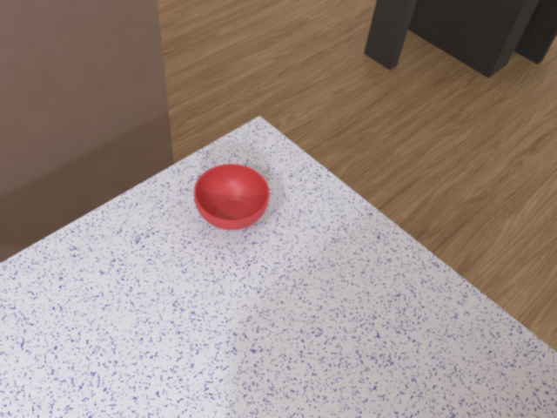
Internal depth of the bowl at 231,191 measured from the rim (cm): 5.4
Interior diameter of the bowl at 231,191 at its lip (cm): 11.9
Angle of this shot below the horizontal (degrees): 51
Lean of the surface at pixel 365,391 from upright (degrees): 90
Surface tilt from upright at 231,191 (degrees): 52
